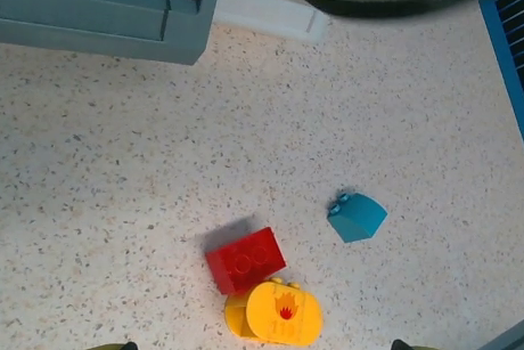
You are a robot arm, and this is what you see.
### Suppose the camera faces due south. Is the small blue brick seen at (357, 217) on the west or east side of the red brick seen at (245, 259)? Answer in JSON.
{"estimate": "west"}

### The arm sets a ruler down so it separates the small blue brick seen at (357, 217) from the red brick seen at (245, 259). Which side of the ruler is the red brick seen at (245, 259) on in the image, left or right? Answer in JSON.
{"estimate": "left"}

